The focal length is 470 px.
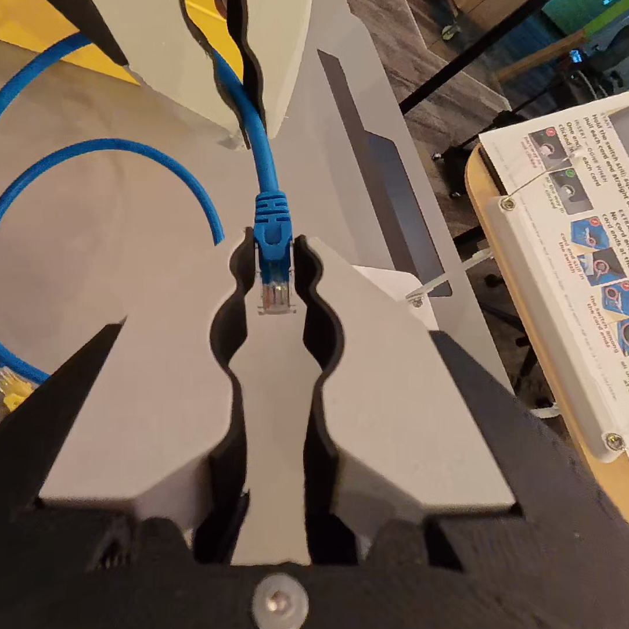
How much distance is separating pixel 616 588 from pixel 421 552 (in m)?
0.022

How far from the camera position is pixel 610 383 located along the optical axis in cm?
37.2

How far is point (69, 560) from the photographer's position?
0.057m

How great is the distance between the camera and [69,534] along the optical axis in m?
0.059

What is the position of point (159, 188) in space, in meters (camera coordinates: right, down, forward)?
(-0.131, -0.107, 0.373)

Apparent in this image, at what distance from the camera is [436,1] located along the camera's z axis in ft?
12.364

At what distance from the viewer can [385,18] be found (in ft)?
9.459

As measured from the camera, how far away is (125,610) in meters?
0.050

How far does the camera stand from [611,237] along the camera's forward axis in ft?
1.314

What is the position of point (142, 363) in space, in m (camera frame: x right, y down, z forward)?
(-0.032, 0.008, 0.084)

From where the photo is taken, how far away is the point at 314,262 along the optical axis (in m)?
0.118

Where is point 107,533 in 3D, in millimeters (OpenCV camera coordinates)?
(-27, 28, 60)

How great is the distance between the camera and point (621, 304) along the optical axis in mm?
389
